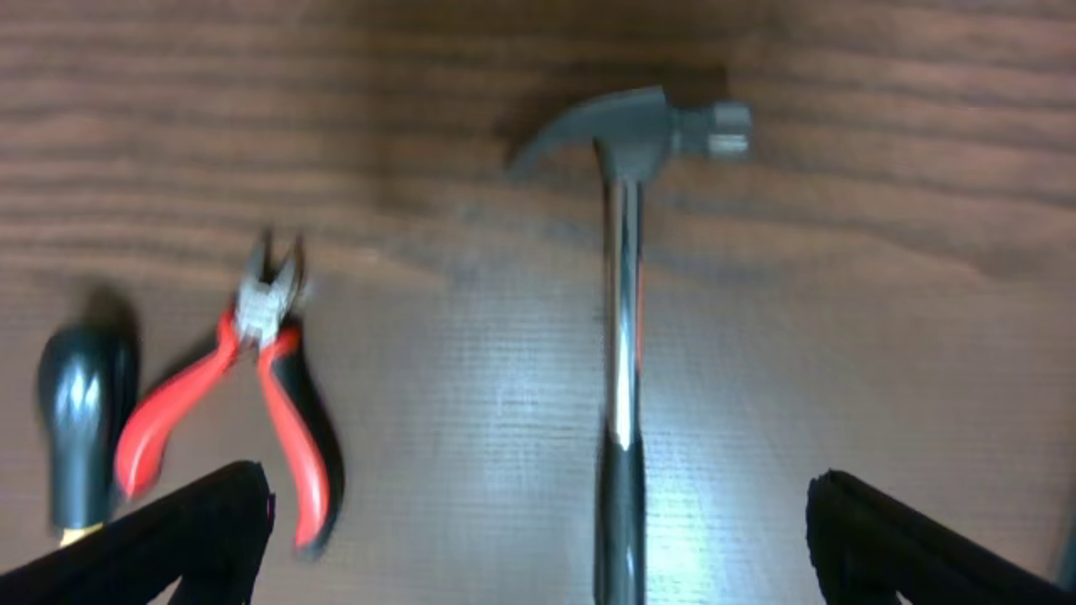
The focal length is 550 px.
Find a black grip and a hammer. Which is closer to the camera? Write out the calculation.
Black grip: pixel (622, 468), depth ~ 17.5 cm
Hammer: pixel (641, 131), depth ~ 14.4 cm
Comparison: 14.4 < 17.5
Answer: hammer
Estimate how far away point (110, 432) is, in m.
0.18
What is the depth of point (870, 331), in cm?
16.8
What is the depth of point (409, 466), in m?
0.19
